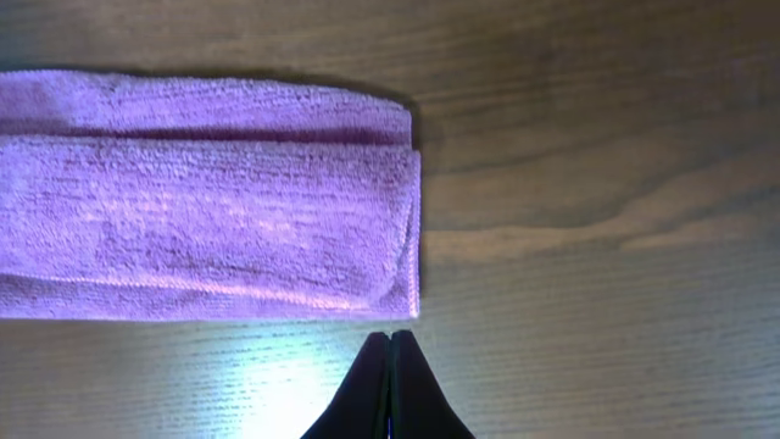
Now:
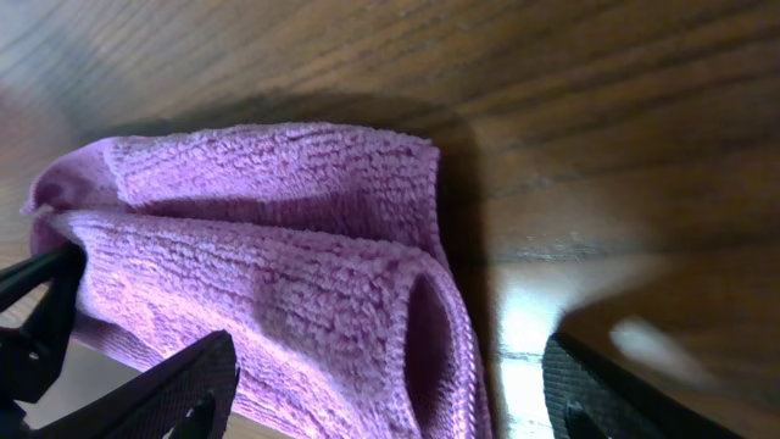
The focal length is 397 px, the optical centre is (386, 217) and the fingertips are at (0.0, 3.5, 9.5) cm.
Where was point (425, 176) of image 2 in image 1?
[407, 120]
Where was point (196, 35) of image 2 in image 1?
[209, 16]
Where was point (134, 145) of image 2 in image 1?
[122, 81]
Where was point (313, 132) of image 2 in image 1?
[339, 91]
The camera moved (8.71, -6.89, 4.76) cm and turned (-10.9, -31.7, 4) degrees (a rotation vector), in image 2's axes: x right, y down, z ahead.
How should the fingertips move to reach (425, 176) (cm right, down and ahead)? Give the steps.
Same point in image 1: (407, 120)
Lens distortion: small
Without the rotation = (407, 120) rotated by (10.9, 31.7, -4) degrees = (661, -10)
Disparity in x = 661 - 425 = 236 px
Pixels from centre = 661 - 386 = 275 px
Depth = (focal length × move right - pixels from centre × move ahead) / disparity = (397 × 8.71 - 275 × 4.76) / 236 = (3457.87 - 1309) / 236 = 2148.87 / 236 = 9.1 cm
Right of the camera = (x - centre x) × depth / focal length = (425 - 386) × 9.1 / 397 = 0.9 cm
Down from the camera = (y - centre y) × depth / focal length = (176 - 217) × 9.1 / 397 = -0.9 cm
Offset = (right, down, depth) - fingertips = (0.9, -0.9, 9.1) - (0.0, 3.5, 9.5) = (0.9, -4.4, -0.4) cm
If I closed now, would that point be between the fingertips? no
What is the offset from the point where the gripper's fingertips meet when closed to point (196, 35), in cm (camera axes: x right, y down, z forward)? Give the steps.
Same point in image 1: (209, 16)
Lens distortion: small
Without the rotation = (209, 16) rotated by (10.9, 31.7, -4) degrees = (417, -59)
Disparity in x = 417 - 196 = 221 px
Pixels from centre = 417 - 386 = 31 px
Depth = (focal length × move right - pixels from centre × move ahead) / disparity = (397 × 8.71 - 31 × 4.76) / 221 = (3457.87 - 147.56) / 221 = 3310.31 / 221 = 15.0 cm
Right of the camera = (x - centre x) × depth / focal length = (196 - 386) × 15.0 / 397 = -7.2 cm
Down from the camera = (y - centre y) × depth / focal length = (35 - 217) × 15.0 / 397 = -6.9 cm
Offset = (right, down, depth) - fingertips = (-7.2, -6.9, 15.0) - (0.0, 3.5, 9.5) = (-7.2, -10.4, 5.5) cm
If I closed now, would that point be between the fingertips? no
